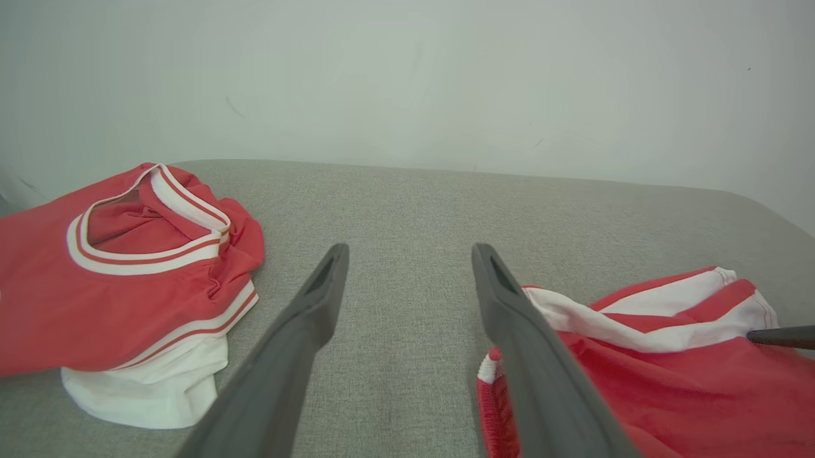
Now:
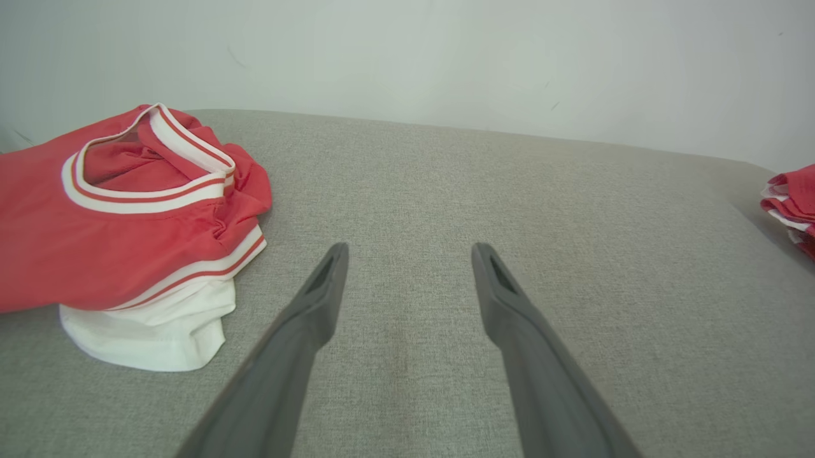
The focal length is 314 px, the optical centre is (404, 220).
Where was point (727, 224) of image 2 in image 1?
[704, 258]
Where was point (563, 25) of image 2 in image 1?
[539, 72]
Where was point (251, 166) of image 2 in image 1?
[245, 221]
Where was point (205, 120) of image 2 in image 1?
[203, 173]
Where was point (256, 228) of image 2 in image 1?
[248, 283]
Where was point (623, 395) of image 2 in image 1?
hidden
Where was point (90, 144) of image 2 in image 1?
[94, 205]
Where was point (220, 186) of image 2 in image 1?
[215, 246]
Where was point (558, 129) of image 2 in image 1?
[542, 165]
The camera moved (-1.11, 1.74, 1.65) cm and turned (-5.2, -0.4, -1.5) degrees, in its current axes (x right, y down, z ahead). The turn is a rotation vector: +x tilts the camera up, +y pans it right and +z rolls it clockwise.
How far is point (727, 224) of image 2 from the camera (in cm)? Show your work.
Same point in image 1: (704, 258)
Lens distortion: too large to triangulate
Depth: about 32.1 cm
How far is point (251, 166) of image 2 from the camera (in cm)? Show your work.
Same point in image 1: (245, 221)
Lens distortion: small
Without the rotation = (245, 221) rotated by (5.2, 0.4, 1.5) degrees = (247, 188)
Shift in y = 188 - 166 = 22 px
Pixels from centre = 188 - 220 = -32 px
Depth = (focal length * move down - pixels from centre * move ahead) / shift = (314 * 1.74 - (-32) * 1.65) / 22 = (546.36 - (-52.8)) / 22 = 599.16 / 22 = 27.2 cm
